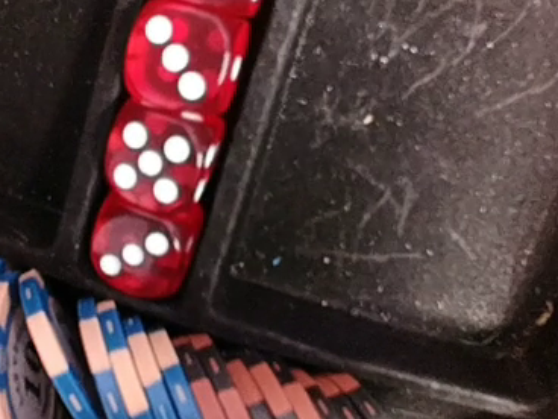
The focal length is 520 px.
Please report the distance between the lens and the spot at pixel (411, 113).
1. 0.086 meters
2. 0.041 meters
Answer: 1
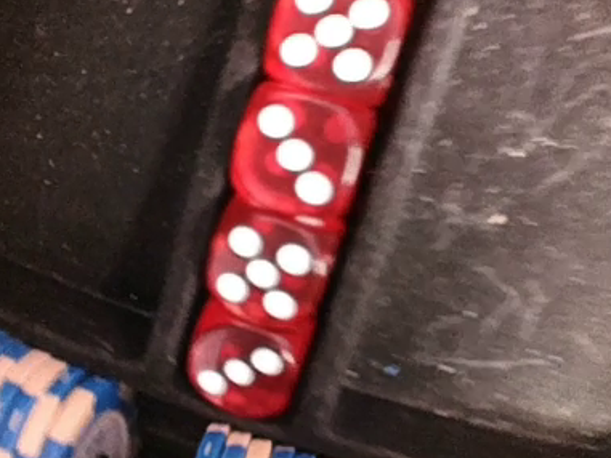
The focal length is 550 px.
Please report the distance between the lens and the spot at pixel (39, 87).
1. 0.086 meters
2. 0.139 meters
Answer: 1
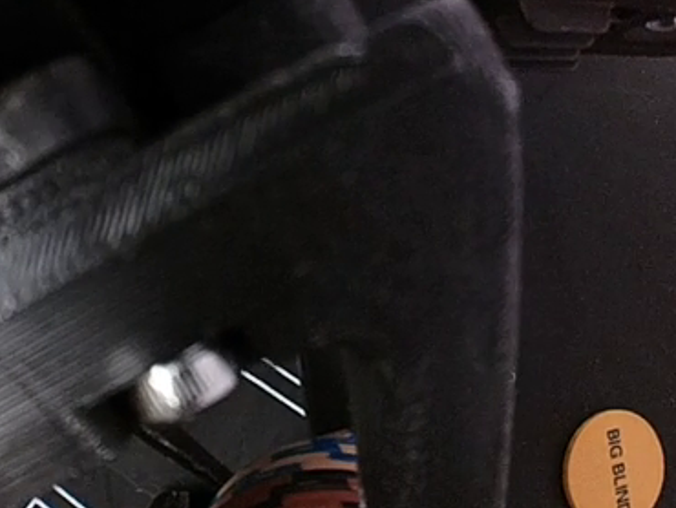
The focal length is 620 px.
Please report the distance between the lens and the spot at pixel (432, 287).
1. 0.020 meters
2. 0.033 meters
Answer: 2
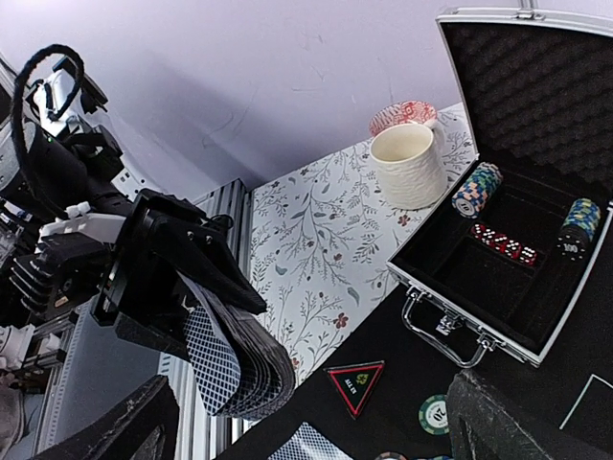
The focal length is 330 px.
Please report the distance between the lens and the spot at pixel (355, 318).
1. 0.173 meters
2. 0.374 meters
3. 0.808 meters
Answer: 2
